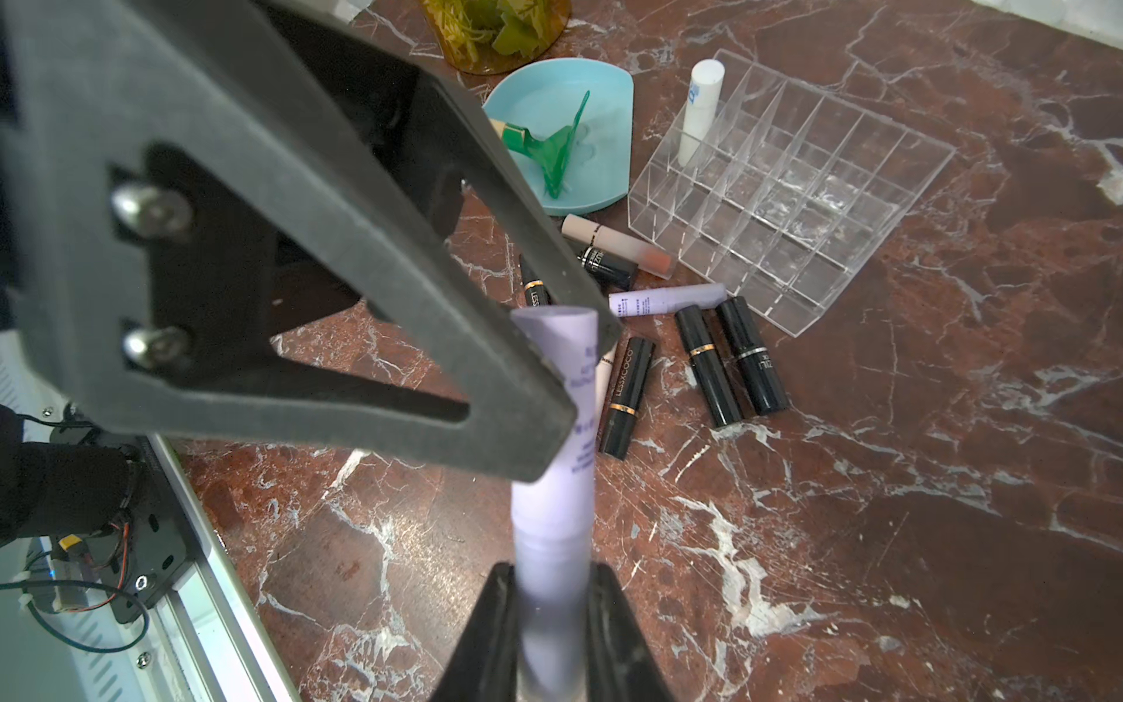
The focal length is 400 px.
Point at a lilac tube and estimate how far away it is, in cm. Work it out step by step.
Pixel: (551, 505)
Edges: (511, 503), (593, 503)
Span in the image = 593 − 511 = 82 px
Actual span ≈ 1.6 cm
Depth = focal length × actual span / span in the image = 400 × 1.6 / 82 = 7.8 cm
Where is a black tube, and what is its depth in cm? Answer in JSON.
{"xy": [708, 367], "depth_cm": 25.9}
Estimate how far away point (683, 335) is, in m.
0.27
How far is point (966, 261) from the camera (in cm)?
26.4
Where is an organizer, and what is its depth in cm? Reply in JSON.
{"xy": [758, 210], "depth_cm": 28.3}
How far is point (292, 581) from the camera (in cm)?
29.3
